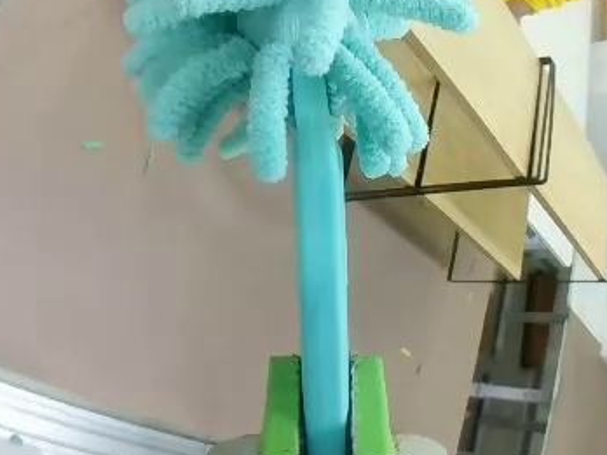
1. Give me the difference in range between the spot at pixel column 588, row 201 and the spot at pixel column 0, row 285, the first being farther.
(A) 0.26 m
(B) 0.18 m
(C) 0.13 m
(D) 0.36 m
(D)
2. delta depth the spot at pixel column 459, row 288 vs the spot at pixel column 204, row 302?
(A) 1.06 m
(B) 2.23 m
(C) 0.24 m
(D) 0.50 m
(D)
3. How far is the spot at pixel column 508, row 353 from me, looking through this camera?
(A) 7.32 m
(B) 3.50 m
(B)
